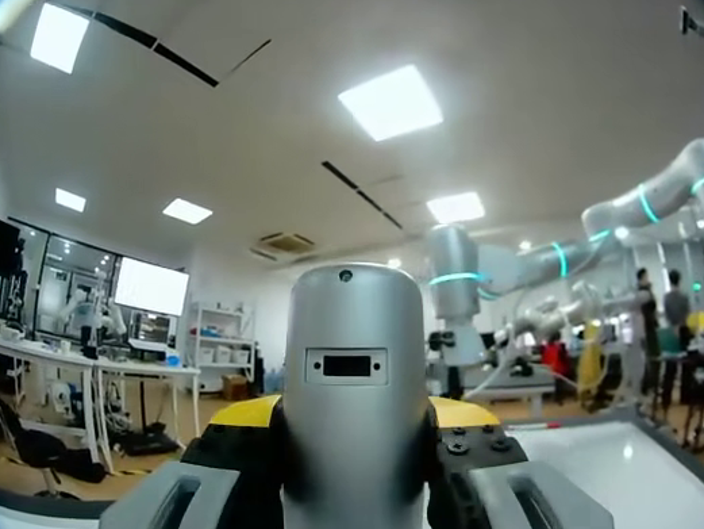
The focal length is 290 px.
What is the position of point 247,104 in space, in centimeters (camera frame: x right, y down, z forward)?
(-80.8, -124.1, 186.8)

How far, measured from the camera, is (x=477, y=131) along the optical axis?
2.09 meters

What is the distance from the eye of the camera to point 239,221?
3782 mm

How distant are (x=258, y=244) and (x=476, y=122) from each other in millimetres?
3744

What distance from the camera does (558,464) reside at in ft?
0.94

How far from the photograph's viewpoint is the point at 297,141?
92.26 inches

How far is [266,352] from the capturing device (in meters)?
5.12

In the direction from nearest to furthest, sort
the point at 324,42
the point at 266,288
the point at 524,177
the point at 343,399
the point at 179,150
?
the point at 343,399 → the point at 324,42 → the point at 179,150 → the point at 524,177 → the point at 266,288

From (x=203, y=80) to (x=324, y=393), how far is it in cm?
227.7

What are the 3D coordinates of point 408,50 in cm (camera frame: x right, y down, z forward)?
(34.9, -137.4, 143.3)

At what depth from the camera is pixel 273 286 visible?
559.0cm

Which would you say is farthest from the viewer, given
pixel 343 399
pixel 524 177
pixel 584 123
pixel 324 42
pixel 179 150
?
pixel 524 177

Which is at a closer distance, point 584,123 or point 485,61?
point 485,61

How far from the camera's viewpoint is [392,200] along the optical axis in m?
3.31

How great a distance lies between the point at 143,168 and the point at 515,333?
12.134 feet

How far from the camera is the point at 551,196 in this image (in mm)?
2810

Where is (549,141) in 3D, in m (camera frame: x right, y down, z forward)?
(1.791, -1.157, 1.992)

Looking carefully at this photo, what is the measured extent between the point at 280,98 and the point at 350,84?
1.745ft

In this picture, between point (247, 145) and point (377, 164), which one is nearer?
point (247, 145)

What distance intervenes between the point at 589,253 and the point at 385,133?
74.98 inches

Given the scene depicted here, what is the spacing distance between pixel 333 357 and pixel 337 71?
2.05 metres

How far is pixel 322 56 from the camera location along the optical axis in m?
1.49

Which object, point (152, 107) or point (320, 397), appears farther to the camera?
point (152, 107)
